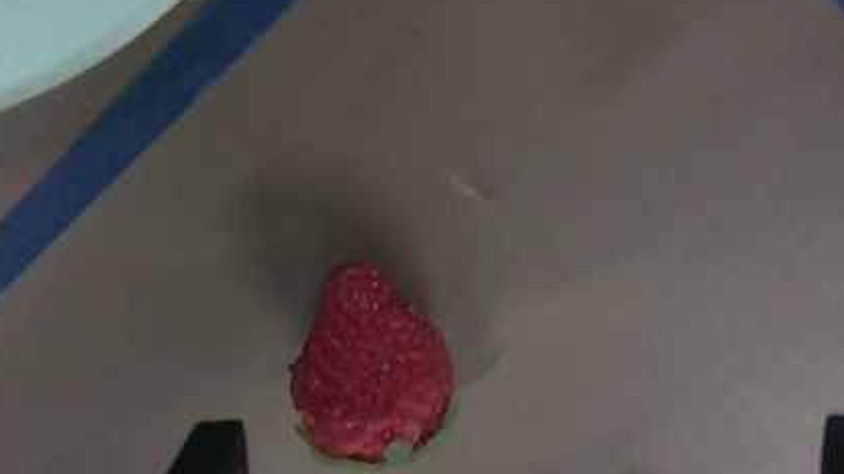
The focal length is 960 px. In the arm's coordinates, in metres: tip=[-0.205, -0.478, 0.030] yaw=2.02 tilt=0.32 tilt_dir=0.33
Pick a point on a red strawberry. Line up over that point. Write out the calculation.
Red strawberry: at (370, 374)
Spot straight below the gripper: (529, 319)
Error right in the image ≈ -0.029 m
Error up in the image ≈ 0.005 m (as if seen from straight overhead; perspective puts the point's pixel below the landing spot)
Image right, in the arm's axes = (cos(yaw), sin(yaw)) = (cos(2.02), sin(2.02)) = (-0.434, 0.901)
Image up, in the arm's axes = (-sin(yaw), cos(yaw)) = (-0.901, -0.434)
Move = error right * image right + error up * image up = -0.029 * (-0.434, 0.901) + 0.005 * (-0.901, -0.434) = (0.008, -0.028) m
Target = tip + move = (-0.205, -0.478) + (0.008, -0.028) = (-0.197, -0.506) m
Length of the move = sqrt(0.008^2 + (-0.028)^2) = 0.029 m
Lined up already (within 0.02 m)? 0.029 >= 0.02, so no
